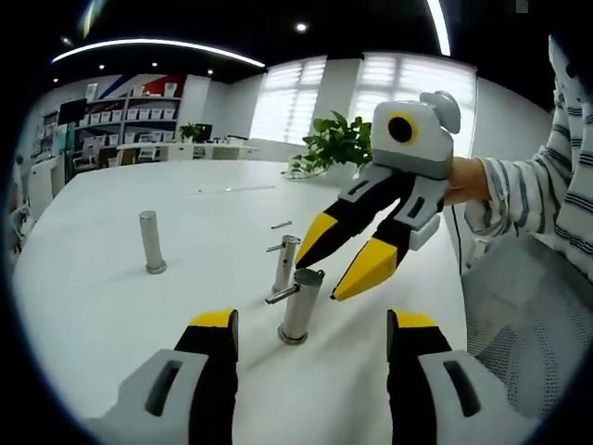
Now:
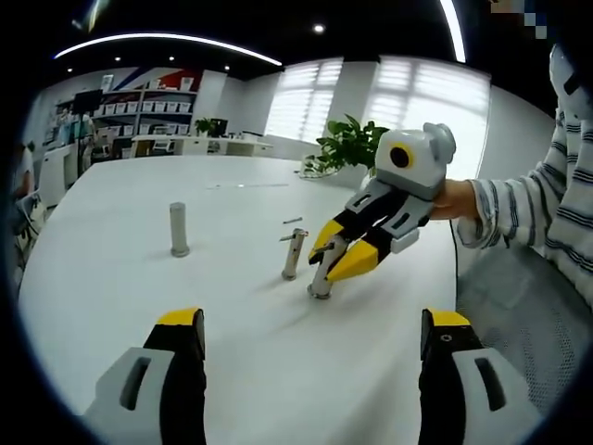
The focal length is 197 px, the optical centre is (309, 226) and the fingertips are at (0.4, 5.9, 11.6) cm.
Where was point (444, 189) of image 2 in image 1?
[452, 168]
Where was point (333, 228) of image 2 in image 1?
[324, 223]
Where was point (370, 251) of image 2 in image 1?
[388, 252]
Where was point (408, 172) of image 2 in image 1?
[412, 148]
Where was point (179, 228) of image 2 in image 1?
[152, 240]
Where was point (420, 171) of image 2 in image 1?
[426, 143]
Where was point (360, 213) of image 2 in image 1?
[358, 202]
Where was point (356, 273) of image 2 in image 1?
[371, 284]
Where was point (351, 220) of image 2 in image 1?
[346, 211]
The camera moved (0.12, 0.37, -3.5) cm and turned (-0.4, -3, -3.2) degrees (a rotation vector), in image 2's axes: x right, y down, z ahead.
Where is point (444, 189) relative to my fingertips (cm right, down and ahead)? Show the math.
In image 1: (452, 168)
Lens distortion: too large to triangulate
Depth ~ 18.4 cm
Right of the camera ~ 15.5 cm
Down from the camera ~ -4.2 cm
From the fingertips = (right, down, depth) - fingertips = (15.5, -4.2, 18.4) - (0.4, 5.9, 11.6) = (15.1, -10.1, 6.8) cm
Would closing now pinch that exact spot? no
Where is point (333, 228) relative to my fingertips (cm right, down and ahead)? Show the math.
In image 1: (324, 223)
Lens distortion: small
With the camera's turn undone = (324, 223) rotated by (0.4, 3, 3.2) degrees = (335, 223)
Disparity in y = 223 - 228 = -5 px, too small to triangulate
Depth ~ 19.2 cm
Right of the camera = (x - centre x) * depth / focal length = (333 - 309) * 19.2 / 197 = 2.3 cm
Down from the camera = (y - centre y) * depth / focal length = (228 - 226) * 19.2 / 197 = 0.2 cm
From the fingertips = (right, down, depth) - fingertips = (2.3, 0.2, 19.2) - (0.4, 5.9, 11.6) = (1.9, -5.7, 7.6) cm
Would closing now pinch that exact spot? no
